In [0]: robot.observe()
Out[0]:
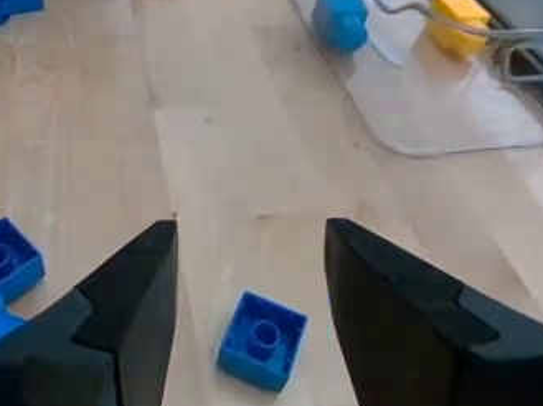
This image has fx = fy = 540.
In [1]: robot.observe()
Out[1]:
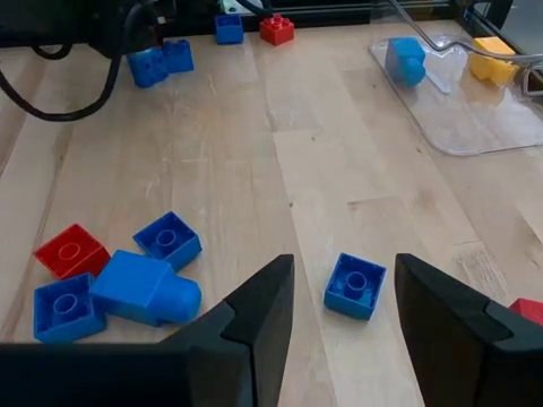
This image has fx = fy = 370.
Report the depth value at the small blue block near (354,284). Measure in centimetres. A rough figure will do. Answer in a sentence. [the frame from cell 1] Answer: Its depth is about 24cm.
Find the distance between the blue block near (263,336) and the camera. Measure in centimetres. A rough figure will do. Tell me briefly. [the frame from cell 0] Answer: About 25cm from the camera.
